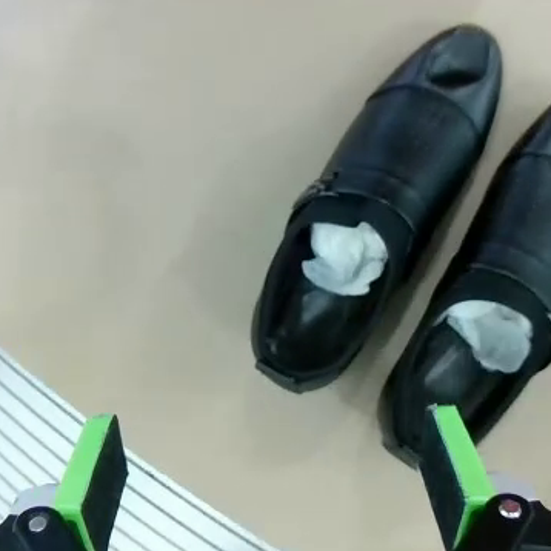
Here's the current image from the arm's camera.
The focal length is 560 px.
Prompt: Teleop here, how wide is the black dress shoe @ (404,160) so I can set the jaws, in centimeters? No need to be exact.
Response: 8 cm

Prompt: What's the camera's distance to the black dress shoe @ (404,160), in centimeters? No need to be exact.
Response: 32 cm

